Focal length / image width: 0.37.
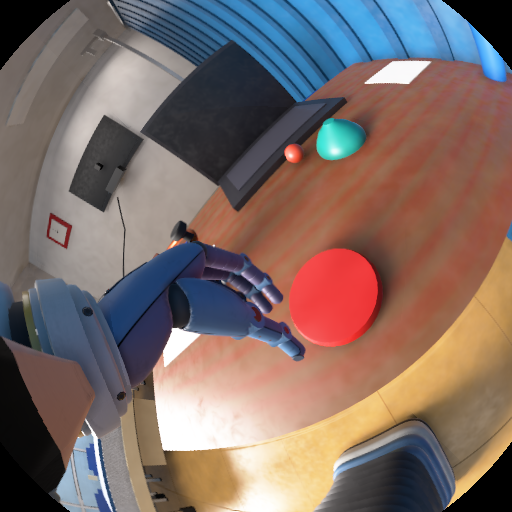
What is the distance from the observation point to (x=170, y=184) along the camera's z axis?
8.200 ft

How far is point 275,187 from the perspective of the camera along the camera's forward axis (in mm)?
401

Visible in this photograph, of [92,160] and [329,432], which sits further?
[92,160]

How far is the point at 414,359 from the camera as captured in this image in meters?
0.115

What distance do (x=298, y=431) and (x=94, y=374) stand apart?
113.3 centimetres

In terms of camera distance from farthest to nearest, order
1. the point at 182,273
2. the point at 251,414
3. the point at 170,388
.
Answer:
the point at 170,388, the point at 251,414, the point at 182,273

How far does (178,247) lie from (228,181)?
0.527 m

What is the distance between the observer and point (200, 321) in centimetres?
8.5

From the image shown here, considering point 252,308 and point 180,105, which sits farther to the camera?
point 180,105

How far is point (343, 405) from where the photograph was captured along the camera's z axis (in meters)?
0.139

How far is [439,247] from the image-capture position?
13.5cm

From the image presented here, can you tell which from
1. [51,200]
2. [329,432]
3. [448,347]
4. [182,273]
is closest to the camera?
[182,273]

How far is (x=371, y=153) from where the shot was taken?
0.247 meters

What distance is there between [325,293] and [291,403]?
0.463 ft

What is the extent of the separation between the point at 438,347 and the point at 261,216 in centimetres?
87.8

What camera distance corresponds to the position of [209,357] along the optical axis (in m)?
0.312

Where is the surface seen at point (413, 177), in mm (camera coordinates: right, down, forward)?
(213, -106, 180)

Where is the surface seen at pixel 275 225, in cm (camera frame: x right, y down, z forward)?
(3.6, -5.6, 34.4)

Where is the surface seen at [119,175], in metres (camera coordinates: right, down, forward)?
(-1.786, -1.053, 1.890)

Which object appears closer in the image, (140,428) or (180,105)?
(180,105)

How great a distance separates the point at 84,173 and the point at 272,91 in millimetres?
2908

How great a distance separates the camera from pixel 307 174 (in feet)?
1.124

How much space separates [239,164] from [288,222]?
36.6 centimetres
